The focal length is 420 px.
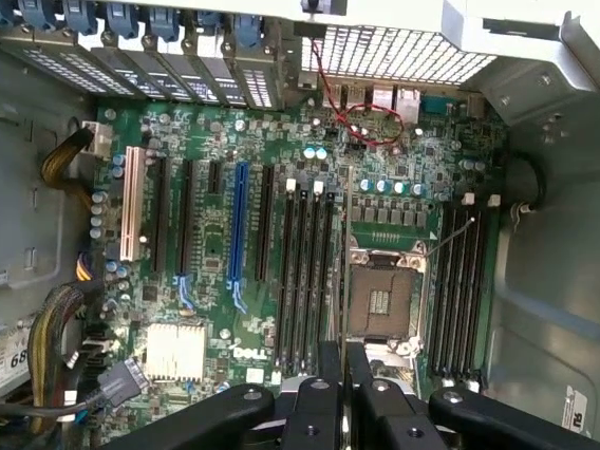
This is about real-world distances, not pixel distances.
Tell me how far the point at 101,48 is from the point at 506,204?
298 mm

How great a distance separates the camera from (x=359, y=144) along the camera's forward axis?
327mm

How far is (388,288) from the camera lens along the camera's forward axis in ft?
1.092

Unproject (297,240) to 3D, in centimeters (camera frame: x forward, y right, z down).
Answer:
(32.9, -0.2, 1.2)

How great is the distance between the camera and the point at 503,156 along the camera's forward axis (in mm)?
330

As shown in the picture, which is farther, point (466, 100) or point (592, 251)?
point (466, 100)

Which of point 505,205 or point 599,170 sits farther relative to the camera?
point 505,205

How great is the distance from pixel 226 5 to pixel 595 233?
22.9 cm

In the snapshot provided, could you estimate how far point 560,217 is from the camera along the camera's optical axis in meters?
0.264

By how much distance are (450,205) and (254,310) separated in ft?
0.582

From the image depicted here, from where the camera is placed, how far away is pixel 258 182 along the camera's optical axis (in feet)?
1.081

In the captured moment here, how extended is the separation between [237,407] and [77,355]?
0.909ft

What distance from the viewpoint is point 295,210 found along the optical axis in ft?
1.077

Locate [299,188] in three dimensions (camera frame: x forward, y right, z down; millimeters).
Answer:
(328, 0, -28)

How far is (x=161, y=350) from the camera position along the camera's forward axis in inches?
12.88

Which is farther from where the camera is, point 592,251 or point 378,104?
point 378,104

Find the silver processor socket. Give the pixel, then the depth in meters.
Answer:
[383, 299], 0.333 meters

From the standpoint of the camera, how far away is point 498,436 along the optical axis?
0.289ft
